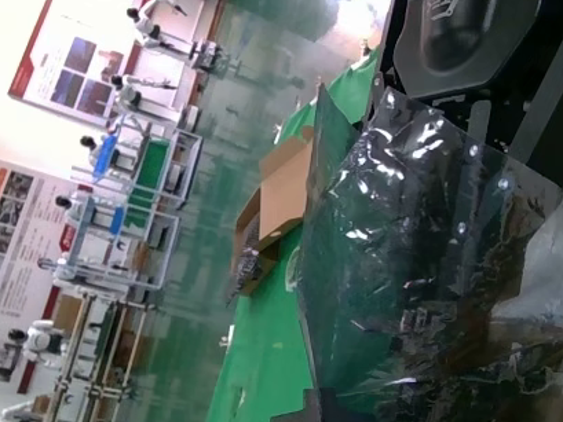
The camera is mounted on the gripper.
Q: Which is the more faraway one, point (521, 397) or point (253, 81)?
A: Point (253, 81).
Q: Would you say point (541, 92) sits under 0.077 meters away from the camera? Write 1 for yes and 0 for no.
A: 0
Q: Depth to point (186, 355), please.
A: 4.46 meters.
